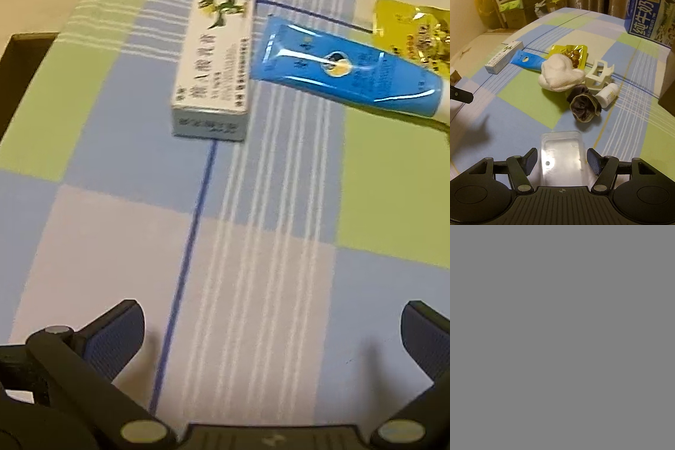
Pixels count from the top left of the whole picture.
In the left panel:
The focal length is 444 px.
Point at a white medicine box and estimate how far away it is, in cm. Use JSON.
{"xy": [213, 61], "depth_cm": 22.9}
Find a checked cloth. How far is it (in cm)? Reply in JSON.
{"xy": [273, 238], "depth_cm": 22.2}
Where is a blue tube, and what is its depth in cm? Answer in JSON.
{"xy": [341, 74], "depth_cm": 26.2}
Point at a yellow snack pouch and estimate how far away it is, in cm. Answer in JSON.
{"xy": [436, 29], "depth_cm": 29.6}
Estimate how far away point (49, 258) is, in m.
0.196
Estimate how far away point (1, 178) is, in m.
0.206
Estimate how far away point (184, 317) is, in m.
0.199
